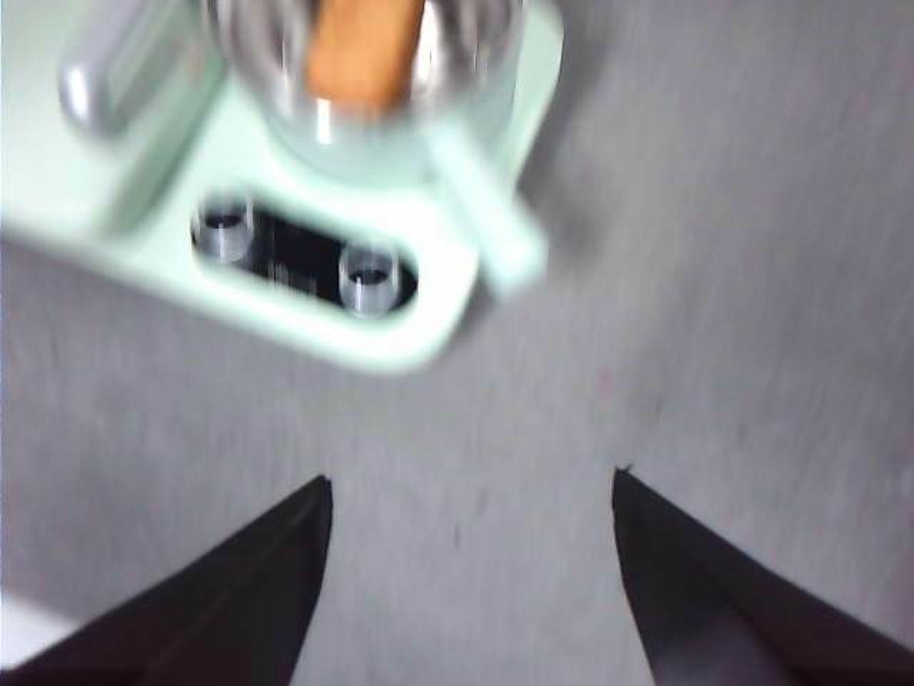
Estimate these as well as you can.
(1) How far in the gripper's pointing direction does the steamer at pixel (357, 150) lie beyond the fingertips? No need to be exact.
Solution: It's 0.22 m.
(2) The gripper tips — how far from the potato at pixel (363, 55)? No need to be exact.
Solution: My estimate: 0.26 m.
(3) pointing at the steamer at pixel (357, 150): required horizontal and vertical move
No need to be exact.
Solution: Shift it 0.05 m to the left and 0.04 m up.
